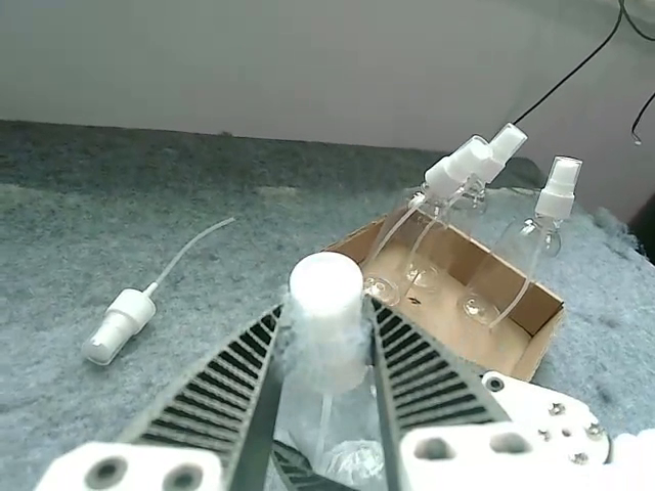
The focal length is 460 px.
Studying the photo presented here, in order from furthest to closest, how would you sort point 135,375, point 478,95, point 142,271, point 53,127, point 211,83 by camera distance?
point 478,95 → point 211,83 → point 53,127 → point 142,271 → point 135,375

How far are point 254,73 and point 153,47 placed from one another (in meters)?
0.098

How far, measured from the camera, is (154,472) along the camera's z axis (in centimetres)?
7.2

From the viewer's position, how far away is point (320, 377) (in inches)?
5.04

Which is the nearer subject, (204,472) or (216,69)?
(204,472)

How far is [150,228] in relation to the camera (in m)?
0.352

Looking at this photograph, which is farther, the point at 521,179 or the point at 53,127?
the point at 521,179

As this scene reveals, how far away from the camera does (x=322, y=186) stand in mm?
484

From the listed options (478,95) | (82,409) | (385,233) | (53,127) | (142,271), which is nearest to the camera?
(82,409)

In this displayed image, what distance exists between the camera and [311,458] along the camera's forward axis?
0.147m

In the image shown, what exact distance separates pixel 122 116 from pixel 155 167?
0.230 feet

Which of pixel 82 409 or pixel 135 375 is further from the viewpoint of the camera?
pixel 135 375

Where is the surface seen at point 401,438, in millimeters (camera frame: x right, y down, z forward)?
(13, 35, 84)

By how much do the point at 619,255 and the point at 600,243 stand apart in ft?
0.085

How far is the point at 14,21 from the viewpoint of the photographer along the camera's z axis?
35.4cm

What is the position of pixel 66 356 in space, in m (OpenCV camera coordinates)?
(-0.142, 0.060, 0.251)

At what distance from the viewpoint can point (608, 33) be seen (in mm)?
654

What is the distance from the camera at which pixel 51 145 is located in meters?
0.393

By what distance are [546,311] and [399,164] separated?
27.3 centimetres

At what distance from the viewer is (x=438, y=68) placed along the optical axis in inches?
22.10

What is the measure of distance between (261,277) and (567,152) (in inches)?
26.57

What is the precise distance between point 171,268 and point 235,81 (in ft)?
0.746

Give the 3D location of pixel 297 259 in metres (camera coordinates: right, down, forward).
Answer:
(-0.025, 0.012, 0.377)
